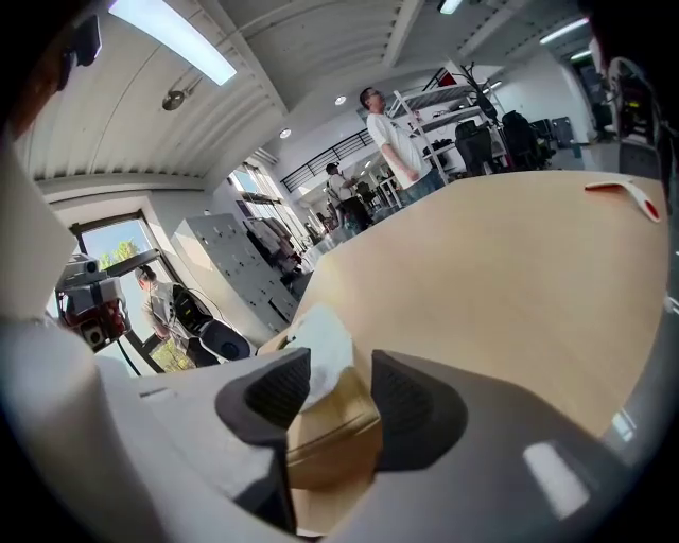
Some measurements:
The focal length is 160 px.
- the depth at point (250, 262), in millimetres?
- 2010 mm
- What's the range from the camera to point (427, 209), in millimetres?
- 637 mm
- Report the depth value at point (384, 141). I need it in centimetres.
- 109.5 cm
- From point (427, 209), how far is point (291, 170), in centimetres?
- 588.4 cm
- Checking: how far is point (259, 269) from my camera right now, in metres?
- 2.102 m
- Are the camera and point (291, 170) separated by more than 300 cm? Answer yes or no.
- yes
